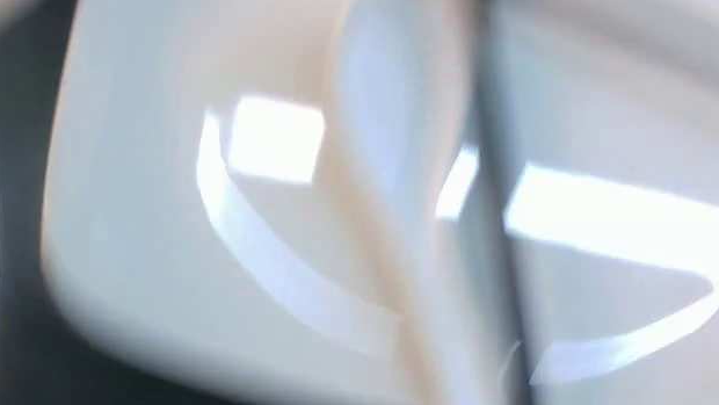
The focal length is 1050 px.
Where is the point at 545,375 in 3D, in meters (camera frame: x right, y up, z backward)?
(0.053, -0.049, -0.301)

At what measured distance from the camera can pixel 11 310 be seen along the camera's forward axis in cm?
29.6

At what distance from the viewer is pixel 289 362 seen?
29.6cm

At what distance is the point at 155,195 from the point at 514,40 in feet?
0.389

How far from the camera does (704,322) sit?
1.011ft

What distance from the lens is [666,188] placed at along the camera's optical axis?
1.046 ft

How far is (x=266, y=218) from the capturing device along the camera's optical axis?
0.308 meters

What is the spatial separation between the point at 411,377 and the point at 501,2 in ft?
0.392

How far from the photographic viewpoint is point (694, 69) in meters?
0.330

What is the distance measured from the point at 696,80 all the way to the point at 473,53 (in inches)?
2.62

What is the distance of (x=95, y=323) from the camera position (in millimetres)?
293

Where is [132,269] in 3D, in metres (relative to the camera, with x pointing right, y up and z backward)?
(-0.065, -0.019, -0.299)

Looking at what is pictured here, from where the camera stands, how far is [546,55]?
0.329m

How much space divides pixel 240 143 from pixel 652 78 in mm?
125

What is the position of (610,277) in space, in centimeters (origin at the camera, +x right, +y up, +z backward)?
(7.2, -2.2, -31.0)

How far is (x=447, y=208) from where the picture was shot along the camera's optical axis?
313 millimetres

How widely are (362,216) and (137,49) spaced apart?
0.085m

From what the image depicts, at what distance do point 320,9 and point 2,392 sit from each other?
0.489 ft
